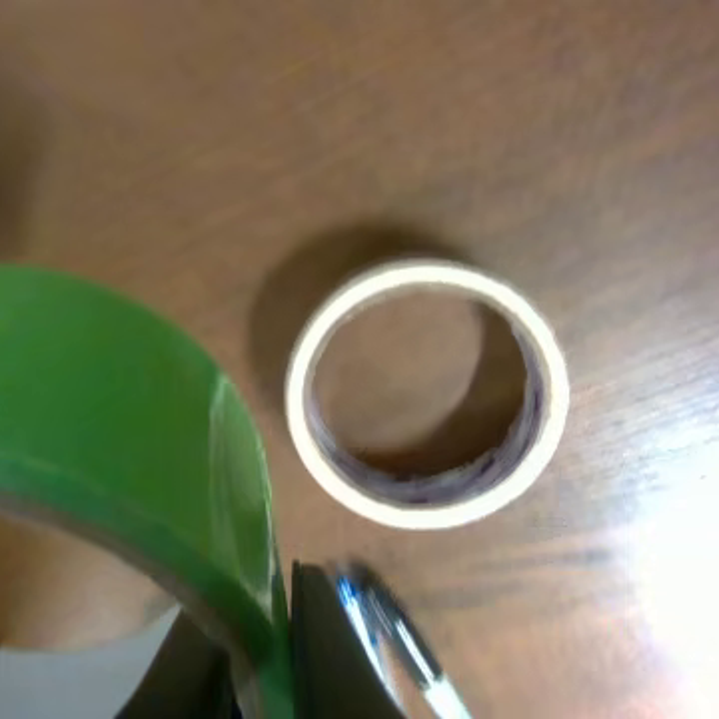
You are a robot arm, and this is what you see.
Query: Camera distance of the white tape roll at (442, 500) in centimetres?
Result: 22.6 centimeters
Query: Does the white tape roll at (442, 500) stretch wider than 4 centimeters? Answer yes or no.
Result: yes
